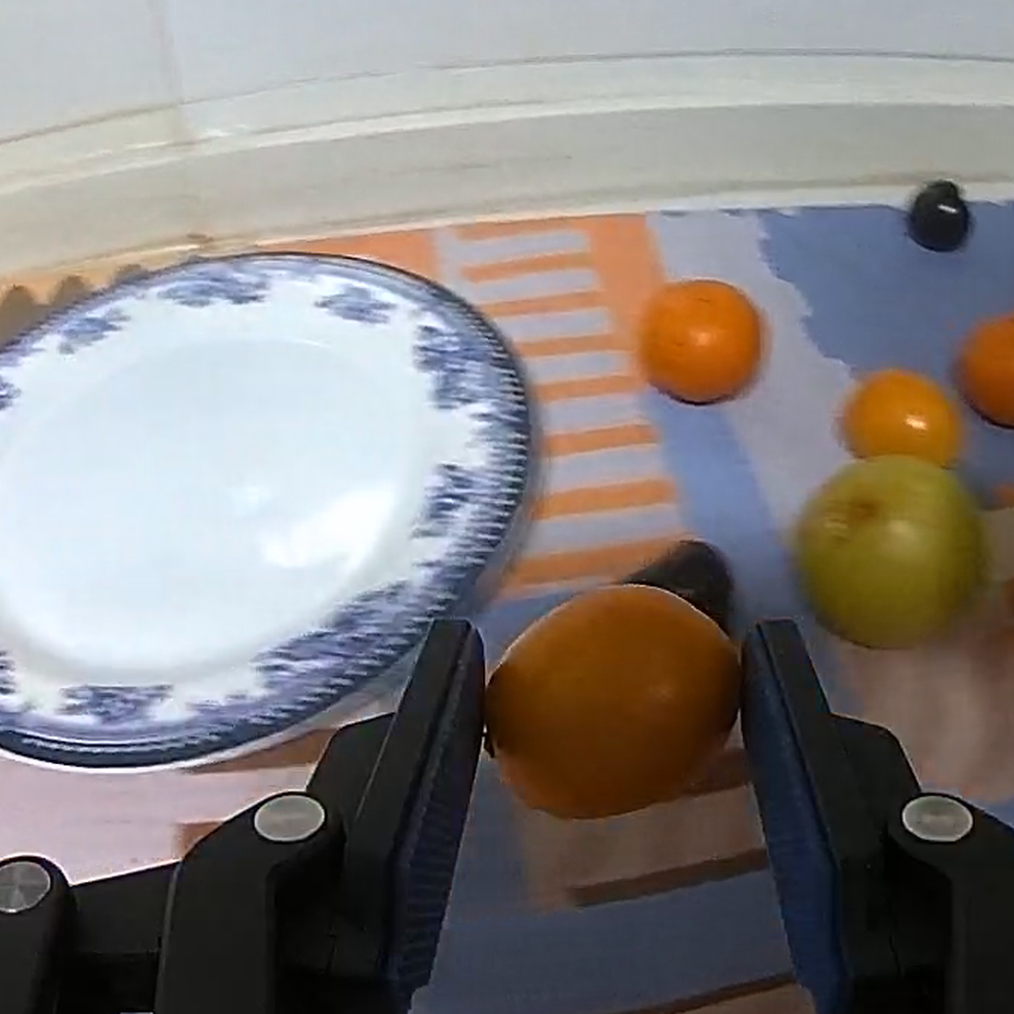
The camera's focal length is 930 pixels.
Tell me the distance from the viewpoint to the apple at <887, 544>. roughly 20.6 centimetres
Tell me the distance from the viewpoint to the orange at <617, 694>. roughly 11.1 centimetres
Tell me the distance from the viewpoint to the blue-and-white plate at <196, 511>. roughly 25.6 centimetres
2 centimetres: is the orange at <617, 694> wider than that? Write 1 for yes and 0 for no. 1
